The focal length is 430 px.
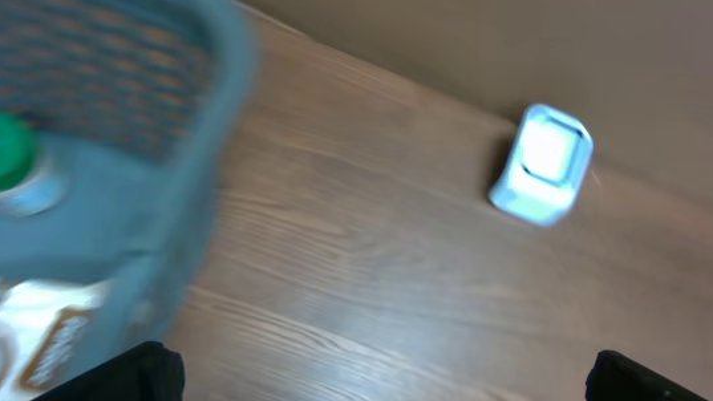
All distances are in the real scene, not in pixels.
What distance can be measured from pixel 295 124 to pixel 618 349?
0.512 meters

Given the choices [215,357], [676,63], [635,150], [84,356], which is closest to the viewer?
[84,356]

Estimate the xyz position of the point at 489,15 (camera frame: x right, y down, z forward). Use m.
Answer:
(0.160, -0.223, 0.517)

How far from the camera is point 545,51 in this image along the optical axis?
0.528 m

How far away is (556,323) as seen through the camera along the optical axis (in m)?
0.529

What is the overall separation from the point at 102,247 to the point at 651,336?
67.0cm

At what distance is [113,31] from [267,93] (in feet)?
0.898

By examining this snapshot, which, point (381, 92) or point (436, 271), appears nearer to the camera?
point (436, 271)

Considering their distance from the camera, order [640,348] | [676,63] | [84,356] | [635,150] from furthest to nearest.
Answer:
1. [635,150]
2. [640,348]
3. [676,63]
4. [84,356]

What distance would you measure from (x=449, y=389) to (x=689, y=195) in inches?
20.00

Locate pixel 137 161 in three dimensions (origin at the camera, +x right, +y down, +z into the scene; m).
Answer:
(-0.232, -0.041, 0.472)

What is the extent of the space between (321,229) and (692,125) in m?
0.499

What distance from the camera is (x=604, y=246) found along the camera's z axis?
586 millimetres

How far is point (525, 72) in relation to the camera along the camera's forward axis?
56.6 cm

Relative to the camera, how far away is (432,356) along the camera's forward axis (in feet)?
1.597

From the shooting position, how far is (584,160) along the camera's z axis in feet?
1.762

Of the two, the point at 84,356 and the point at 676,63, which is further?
the point at 676,63

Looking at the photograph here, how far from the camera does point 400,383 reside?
46.9 centimetres

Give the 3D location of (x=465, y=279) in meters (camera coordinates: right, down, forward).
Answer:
(0.137, 0.099, 0.530)

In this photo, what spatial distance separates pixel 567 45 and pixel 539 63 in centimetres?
4.1

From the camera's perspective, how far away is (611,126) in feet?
1.936

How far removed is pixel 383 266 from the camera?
0.518 meters

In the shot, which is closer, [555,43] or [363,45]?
[555,43]
